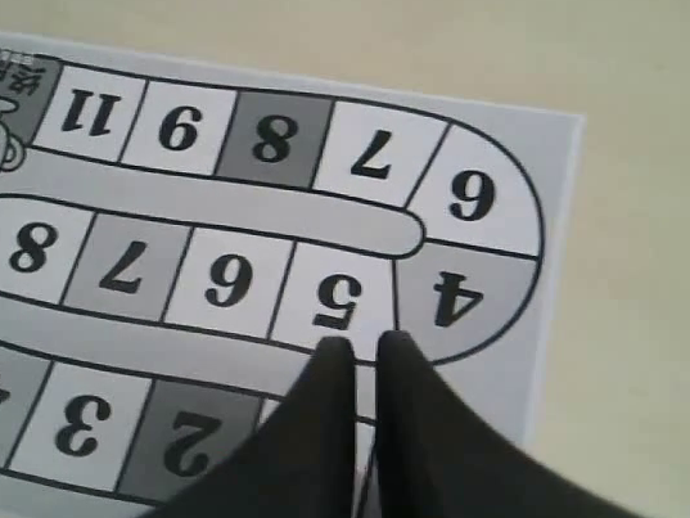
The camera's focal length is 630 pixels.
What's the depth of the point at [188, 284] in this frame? 10.7in
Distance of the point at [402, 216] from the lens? 10.7in
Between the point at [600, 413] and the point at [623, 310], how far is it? 1.6in
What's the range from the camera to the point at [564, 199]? 10.5in
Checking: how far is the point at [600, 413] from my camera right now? 9.5in
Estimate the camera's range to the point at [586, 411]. 9.5in
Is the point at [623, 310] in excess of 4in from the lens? yes
